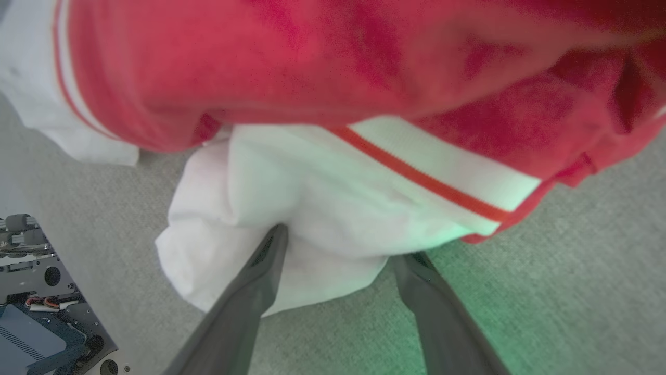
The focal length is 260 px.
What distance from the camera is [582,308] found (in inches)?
3.25

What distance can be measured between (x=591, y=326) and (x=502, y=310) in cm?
3.0

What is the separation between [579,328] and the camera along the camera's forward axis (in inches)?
3.24

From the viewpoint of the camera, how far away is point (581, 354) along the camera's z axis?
82 millimetres

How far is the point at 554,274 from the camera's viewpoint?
0.084m

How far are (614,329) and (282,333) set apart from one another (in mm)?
117

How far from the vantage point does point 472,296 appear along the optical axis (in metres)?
0.088

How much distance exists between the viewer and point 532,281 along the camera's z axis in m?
0.085

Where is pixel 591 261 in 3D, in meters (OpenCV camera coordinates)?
(0.087, 0.025, 0.083)

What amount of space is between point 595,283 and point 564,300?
12 millimetres

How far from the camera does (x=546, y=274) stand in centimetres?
8.4

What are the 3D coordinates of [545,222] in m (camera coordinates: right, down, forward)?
(0.072, 0.012, 0.085)

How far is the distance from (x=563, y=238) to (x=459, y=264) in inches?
1.39

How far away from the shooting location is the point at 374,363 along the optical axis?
96 mm
